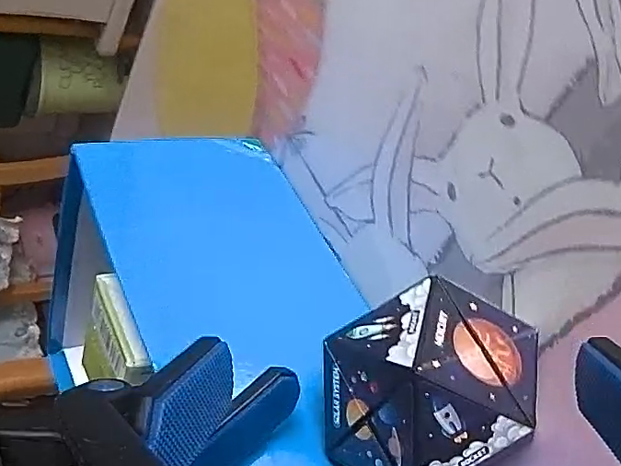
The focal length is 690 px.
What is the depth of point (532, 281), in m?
0.21
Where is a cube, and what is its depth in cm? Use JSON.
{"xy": [429, 381], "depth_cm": 18.4}
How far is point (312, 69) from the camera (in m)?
0.29
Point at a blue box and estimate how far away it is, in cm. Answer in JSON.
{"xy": [204, 231], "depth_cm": 26.6}
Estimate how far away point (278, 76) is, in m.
0.31
